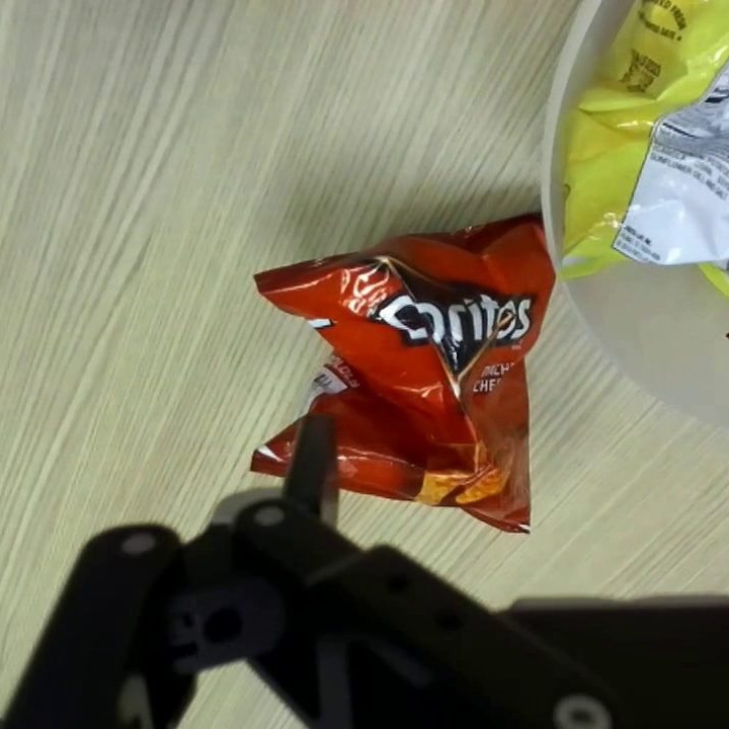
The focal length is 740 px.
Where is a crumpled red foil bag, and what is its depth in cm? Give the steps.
Pixel: (441, 381)
Edges: (383, 497), (408, 235)
Size in pixels = sqrt((408 - 383)^2 + (497 - 235)^2) = 263 px
Real size ≈ 10.0 cm
Depth = focal length * real size / size in pixels = 740 * 10.0 / 263 = 28.1 cm
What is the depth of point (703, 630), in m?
0.093
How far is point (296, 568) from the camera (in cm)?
10.2
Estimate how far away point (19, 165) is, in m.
0.314
